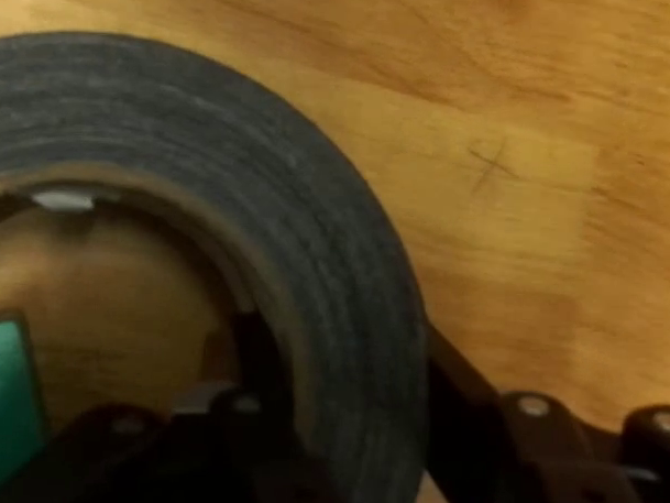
From where the camera is, is the spot at pixel (x=23, y=294) the more distant one compared to the spot at pixel (x=575, y=317)? (yes/no)
No.
I'd like the distance from the camera to the spot at pixel (x=595, y=18).
22.5 cm.
What is the direct line distance between the spot at pixel (x=209, y=13) and the spot at pixel (x=475, y=253)?
9.0 cm.
how far apart the spot at pixel (x=23, y=294) and the spot at pixel (x=271, y=14)
9.0 cm.
Out of the spot at pixel (x=209, y=13) and the spot at pixel (x=557, y=259), which one is the farther away?
The spot at pixel (x=557, y=259).
How far away does the spot at pixel (x=475, y=253) sit from the point where this was shot?
21.6 cm.
